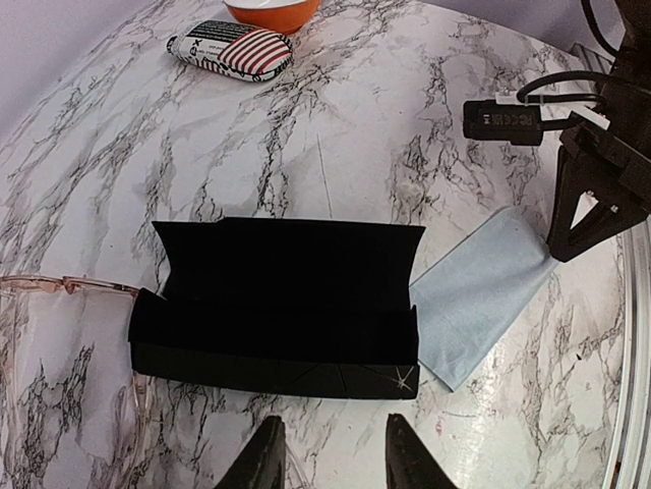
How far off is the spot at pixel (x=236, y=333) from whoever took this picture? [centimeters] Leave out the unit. 20.0
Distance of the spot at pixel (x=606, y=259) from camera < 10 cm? no
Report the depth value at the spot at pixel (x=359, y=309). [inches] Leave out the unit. 8.2
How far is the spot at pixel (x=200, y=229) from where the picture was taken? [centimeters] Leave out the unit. 18.9
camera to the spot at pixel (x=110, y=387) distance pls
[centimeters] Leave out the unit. 18.8
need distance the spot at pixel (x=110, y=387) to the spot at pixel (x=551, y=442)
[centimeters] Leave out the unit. 30.0
